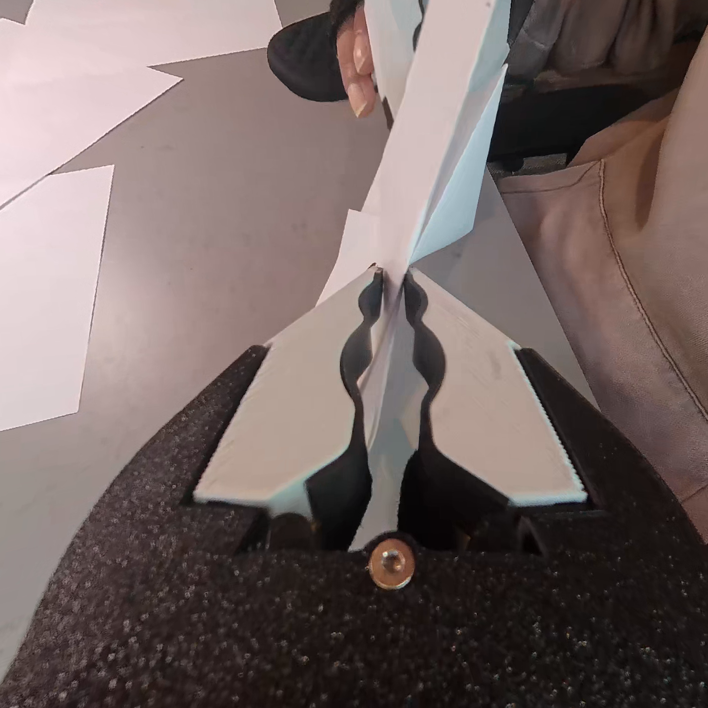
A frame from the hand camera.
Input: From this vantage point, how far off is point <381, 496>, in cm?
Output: 20.7 cm.
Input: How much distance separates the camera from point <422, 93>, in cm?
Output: 13.4 cm.
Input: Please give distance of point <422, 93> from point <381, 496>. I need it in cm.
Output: 18.2 cm.
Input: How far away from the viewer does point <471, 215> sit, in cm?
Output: 18.3 cm.
